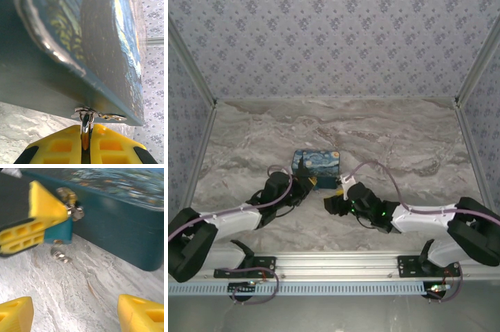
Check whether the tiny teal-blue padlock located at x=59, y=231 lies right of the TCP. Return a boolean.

False

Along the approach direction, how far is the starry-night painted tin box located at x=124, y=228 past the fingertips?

48 mm.

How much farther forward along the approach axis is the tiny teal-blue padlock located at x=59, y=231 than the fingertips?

55 mm.

